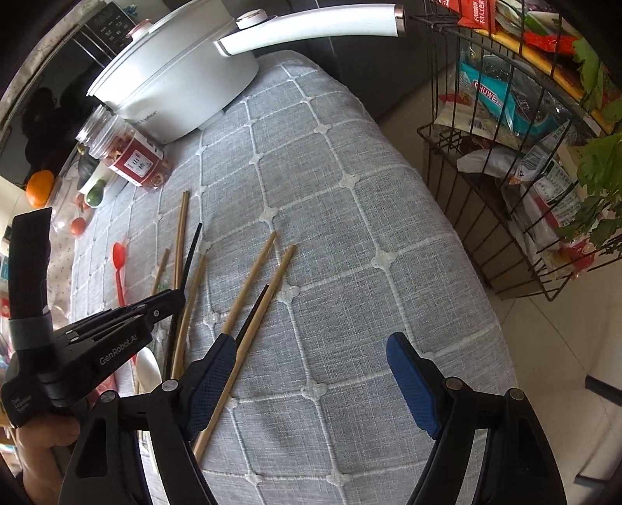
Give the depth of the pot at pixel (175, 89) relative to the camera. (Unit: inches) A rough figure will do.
The depth of the pot at pixel (175, 89) is 7 in.
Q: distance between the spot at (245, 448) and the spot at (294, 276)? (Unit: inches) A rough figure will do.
The distance separating the spot at (245, 448) and the spot at (294, 276) is roughly 6 in.
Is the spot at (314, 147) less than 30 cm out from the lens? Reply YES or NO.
YES.
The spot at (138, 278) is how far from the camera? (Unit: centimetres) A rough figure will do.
Relative to the camera, the spot at (138, 278) sits at a depth of 23 cm.
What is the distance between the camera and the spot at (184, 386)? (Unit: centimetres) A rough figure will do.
The spot at (184, 386) appears at a camera distance of 7 cm.
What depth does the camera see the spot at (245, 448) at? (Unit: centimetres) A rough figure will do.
The spot at (245, 448) appears at a camera distance of 14 cm.
